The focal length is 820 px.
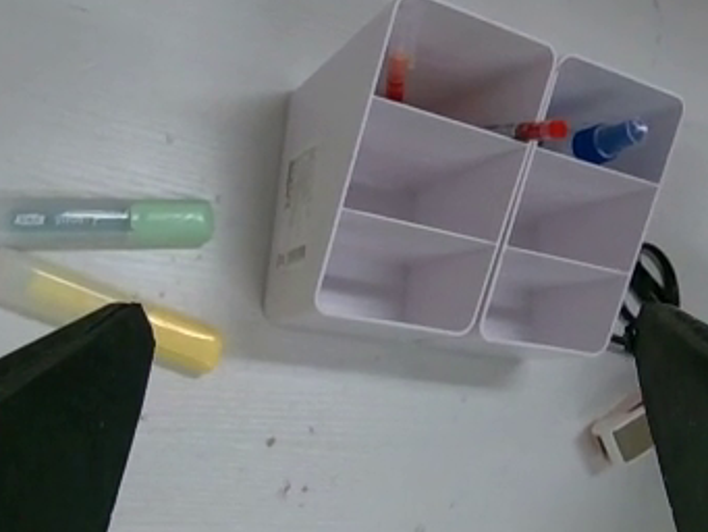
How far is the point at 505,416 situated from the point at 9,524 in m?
0.445

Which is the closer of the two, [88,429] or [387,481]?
[88,429]

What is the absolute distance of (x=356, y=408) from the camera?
47.5 cm

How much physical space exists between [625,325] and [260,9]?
1.096 feet

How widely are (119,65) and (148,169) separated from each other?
58 mm

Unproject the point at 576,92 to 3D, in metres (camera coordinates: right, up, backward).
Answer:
(0.125, 0.097, -0.444)

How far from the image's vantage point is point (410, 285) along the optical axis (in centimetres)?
49.2

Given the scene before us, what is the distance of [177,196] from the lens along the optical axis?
445 mm

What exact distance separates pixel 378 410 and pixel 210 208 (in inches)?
5.99

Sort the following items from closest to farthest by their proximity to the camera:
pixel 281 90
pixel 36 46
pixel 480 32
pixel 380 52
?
1. pixel 380 52
2. pixel 480 32
3. pixel 36 46
4. pixel 281 90

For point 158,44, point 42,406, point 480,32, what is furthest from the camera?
point 158,44

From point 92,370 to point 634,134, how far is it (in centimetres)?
36.3

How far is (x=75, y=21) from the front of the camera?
433 millimetres

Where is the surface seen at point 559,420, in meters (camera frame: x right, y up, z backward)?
(0.139, -0.104, -0.542)

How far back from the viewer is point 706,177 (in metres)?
0.650

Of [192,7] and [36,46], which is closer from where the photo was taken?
[36,46]

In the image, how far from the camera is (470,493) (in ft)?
1.645

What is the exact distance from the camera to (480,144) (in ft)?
1.368

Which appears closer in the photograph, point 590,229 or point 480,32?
point 480,32

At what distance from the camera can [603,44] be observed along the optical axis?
0.615m

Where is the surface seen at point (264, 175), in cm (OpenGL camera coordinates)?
(-5.0, 5.2, -46.9)

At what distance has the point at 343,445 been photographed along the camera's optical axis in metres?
0.468

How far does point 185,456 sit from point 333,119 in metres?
0.187
